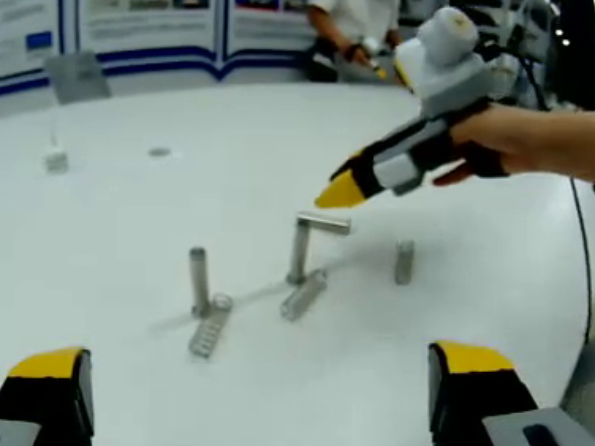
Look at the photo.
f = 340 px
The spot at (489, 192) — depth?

509 mm.

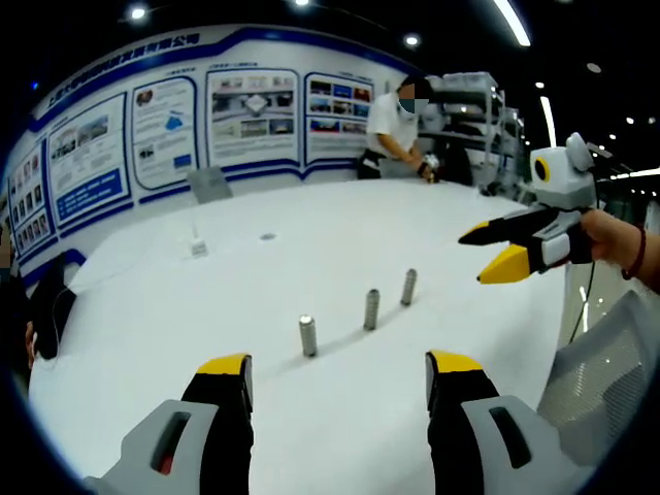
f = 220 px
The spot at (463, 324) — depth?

259 mm.

